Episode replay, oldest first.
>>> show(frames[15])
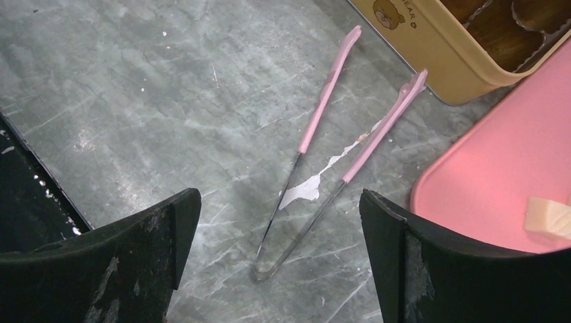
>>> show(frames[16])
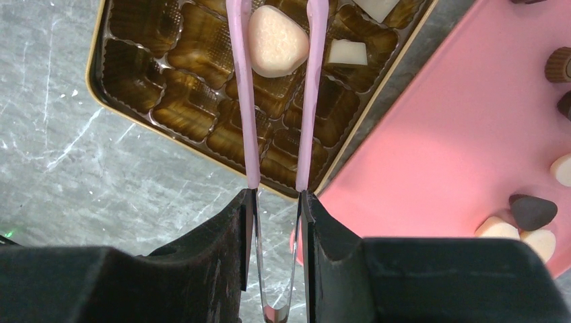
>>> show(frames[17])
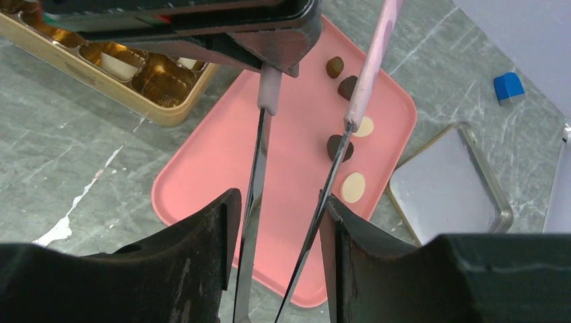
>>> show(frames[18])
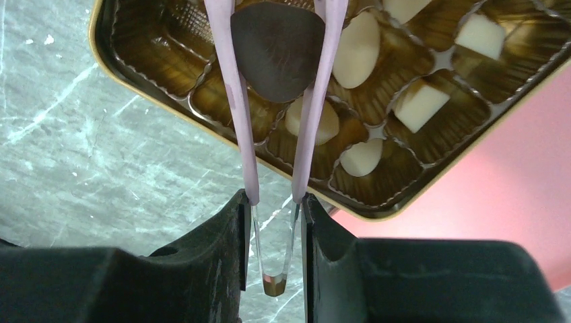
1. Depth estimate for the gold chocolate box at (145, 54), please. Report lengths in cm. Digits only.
14.8
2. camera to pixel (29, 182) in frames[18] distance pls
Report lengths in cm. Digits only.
23.5
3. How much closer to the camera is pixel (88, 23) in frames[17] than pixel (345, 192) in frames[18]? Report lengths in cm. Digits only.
11.6
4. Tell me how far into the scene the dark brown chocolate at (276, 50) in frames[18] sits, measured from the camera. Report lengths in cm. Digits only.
9.0
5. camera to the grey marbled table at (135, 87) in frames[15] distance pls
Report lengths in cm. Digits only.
20.5
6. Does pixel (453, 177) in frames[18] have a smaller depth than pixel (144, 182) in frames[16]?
yes
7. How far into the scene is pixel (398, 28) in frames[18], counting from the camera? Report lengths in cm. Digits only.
13.9
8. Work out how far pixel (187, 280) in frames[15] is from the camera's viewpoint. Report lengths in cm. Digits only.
19.3
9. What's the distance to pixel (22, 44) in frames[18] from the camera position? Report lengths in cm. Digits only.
18.1
